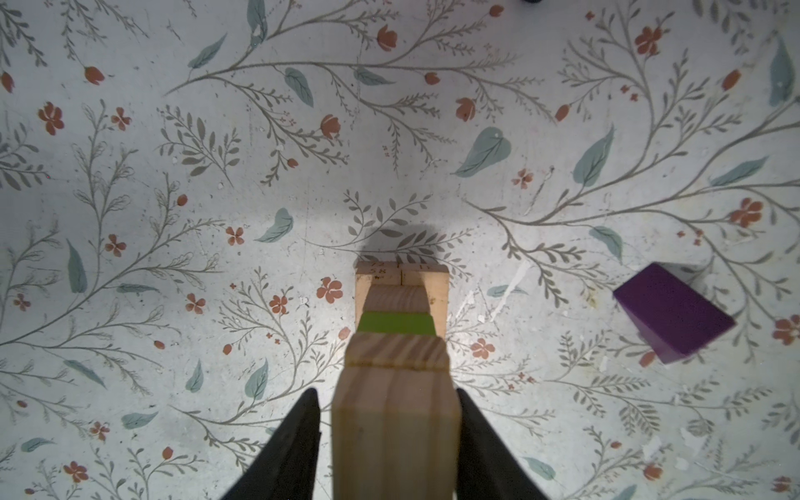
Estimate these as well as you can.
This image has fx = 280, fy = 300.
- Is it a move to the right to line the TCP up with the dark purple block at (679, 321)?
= Yes
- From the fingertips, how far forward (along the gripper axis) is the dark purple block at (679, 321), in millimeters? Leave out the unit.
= 53
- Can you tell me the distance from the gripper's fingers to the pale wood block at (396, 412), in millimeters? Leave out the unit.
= 35
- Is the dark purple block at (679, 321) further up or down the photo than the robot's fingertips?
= Up
